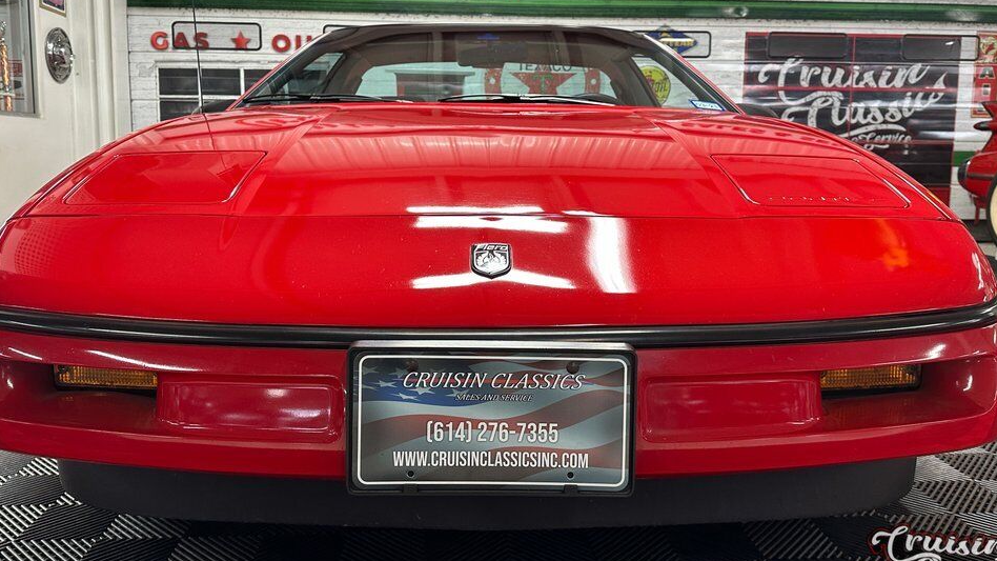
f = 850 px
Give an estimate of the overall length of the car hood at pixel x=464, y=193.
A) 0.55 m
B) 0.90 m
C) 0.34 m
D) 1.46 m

D) 1.46 m

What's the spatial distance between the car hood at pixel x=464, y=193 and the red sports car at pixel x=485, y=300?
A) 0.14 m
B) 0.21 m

B) 0.21 m

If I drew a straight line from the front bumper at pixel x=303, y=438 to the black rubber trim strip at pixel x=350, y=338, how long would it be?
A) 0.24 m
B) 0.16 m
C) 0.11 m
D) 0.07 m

B) 0.16 m

